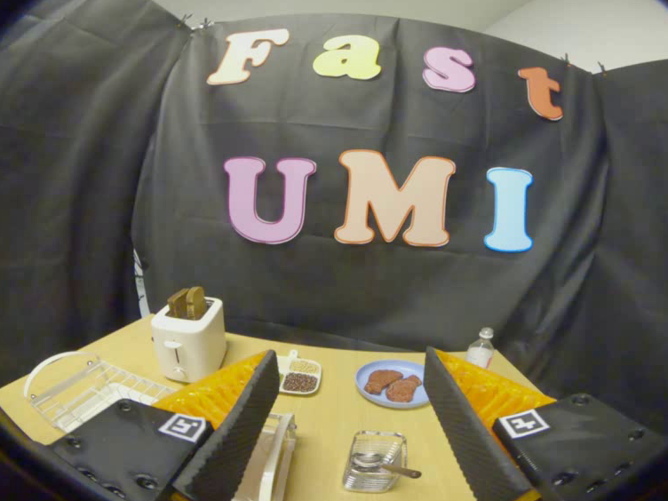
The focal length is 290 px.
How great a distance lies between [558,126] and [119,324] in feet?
6.368

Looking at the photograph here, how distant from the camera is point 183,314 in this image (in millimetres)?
600

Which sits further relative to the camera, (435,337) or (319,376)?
(435,337)

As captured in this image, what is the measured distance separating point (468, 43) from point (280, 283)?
1306mm

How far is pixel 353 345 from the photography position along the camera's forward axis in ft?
3.154

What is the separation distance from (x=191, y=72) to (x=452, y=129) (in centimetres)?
104.2

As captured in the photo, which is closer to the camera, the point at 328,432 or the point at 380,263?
the point at 328,432

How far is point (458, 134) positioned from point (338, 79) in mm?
471

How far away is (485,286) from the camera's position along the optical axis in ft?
2.852

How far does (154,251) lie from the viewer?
978mm

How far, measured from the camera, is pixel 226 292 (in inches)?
38.67

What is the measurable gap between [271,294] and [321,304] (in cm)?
17.4

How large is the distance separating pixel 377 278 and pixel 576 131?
1.045 meters

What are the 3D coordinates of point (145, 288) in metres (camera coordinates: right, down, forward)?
(-0.778, 0.182, 1.006)

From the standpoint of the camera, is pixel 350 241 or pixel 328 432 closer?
pixel 328 432

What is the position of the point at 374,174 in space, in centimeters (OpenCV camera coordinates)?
(12.5, -27.5, 88.3)

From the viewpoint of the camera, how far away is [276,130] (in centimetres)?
88.9

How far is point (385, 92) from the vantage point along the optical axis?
0.838m

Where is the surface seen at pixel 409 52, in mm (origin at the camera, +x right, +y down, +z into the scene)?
(265, -851, 821)

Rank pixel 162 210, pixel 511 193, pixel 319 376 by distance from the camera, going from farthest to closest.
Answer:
pixel 162 210, pixel 511 193, pixel 319 376

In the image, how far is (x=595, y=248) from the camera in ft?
2.510

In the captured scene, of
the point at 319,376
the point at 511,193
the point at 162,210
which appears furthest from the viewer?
the point at 162,210

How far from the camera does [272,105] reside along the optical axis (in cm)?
87.9
